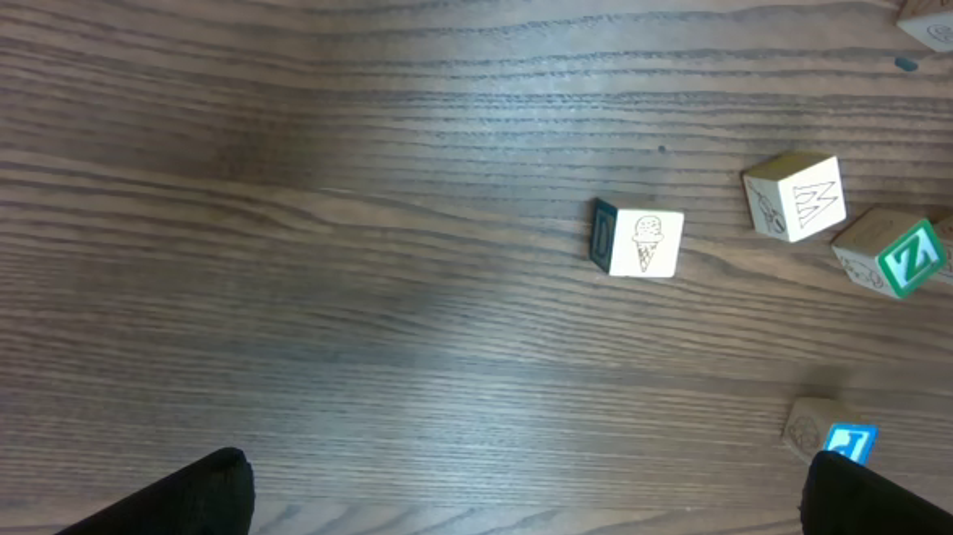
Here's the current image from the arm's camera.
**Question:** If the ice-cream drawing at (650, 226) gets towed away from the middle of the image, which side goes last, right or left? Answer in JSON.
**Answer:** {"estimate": "left"}

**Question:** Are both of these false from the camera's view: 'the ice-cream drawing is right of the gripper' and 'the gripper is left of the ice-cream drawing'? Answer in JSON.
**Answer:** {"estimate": "no"}

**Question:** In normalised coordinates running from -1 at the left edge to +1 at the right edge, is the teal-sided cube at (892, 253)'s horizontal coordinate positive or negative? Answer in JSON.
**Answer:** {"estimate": "positive"}

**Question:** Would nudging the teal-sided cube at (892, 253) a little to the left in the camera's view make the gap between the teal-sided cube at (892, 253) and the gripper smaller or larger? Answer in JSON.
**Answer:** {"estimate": "smaller"}

